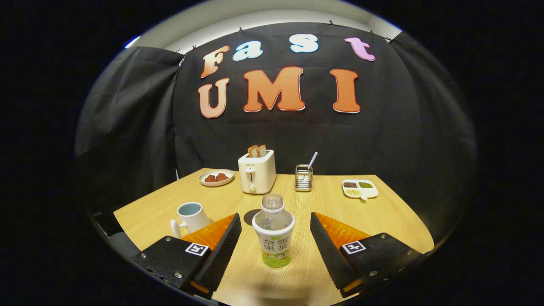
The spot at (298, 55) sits 582 millimetres from the camera.
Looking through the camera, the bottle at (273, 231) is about 158 millimetres away.
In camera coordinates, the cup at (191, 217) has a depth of 270 millimetres.
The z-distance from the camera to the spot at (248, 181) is 531 millimetres.
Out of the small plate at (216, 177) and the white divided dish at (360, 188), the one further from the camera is the small plate.
